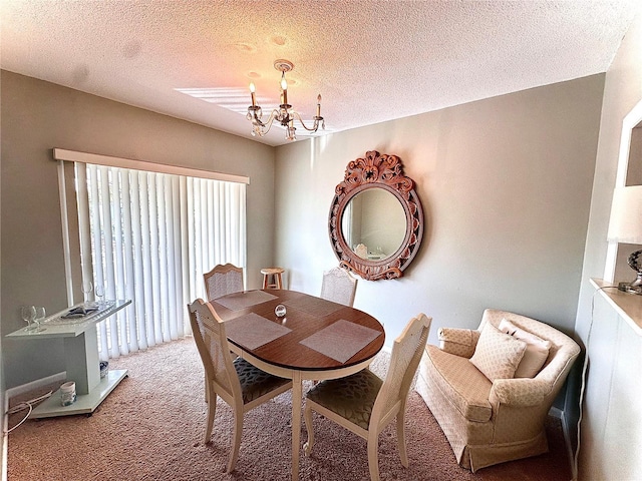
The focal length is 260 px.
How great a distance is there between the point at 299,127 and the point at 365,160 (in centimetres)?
88

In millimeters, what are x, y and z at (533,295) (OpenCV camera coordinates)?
(1728, 445, 2082)

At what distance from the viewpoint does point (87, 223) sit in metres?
2.35

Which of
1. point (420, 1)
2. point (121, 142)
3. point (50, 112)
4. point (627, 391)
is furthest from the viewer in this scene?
point (121, 142)

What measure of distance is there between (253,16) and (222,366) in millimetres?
1916

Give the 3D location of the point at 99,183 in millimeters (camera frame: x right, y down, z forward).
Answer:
(-2072, -531, 2395)

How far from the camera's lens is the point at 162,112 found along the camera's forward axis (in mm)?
2725

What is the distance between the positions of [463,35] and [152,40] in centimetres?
182

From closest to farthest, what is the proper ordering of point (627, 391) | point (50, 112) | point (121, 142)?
point (627, 391) < point (50, 112) < point (121, 142)

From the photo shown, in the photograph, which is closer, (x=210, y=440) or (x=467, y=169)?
(x=210, y=440)

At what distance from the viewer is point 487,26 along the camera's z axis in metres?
1.38

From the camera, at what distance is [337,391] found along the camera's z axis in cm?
153

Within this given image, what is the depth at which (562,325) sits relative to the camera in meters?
1.98

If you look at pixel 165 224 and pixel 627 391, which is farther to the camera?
pixel 165 224

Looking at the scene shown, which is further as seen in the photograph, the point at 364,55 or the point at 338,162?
the point at 338,162

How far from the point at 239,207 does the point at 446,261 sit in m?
2.73

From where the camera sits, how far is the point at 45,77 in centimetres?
202

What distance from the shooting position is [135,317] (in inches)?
108

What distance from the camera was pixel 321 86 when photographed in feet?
6.81

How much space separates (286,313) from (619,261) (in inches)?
78.8

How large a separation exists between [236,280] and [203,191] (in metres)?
1.25

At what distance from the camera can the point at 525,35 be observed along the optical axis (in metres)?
1.44

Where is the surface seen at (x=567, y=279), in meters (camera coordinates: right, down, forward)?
(1.88, 0.29, 1.95)
